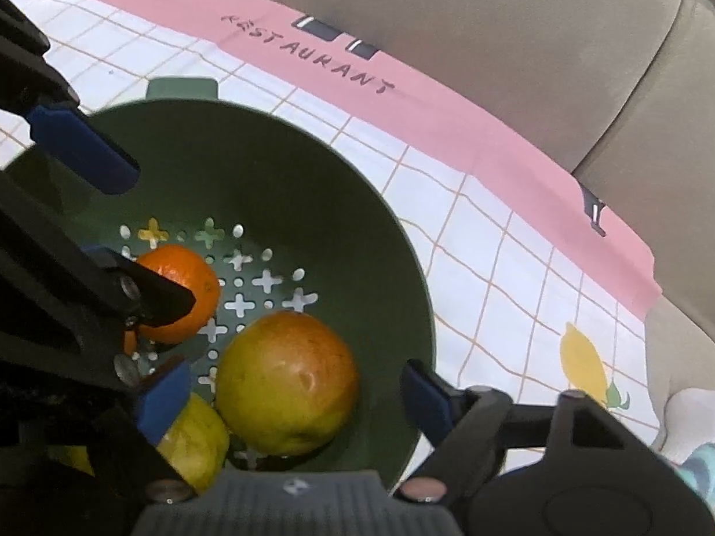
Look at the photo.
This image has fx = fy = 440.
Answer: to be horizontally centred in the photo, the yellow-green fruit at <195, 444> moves right.
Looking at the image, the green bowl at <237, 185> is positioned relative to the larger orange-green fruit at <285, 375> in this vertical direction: up.
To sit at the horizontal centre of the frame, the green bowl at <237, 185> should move right.
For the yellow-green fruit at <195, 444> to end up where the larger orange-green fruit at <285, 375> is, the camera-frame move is 0.034 m right, 0.024 m up and 0.014 m forward.
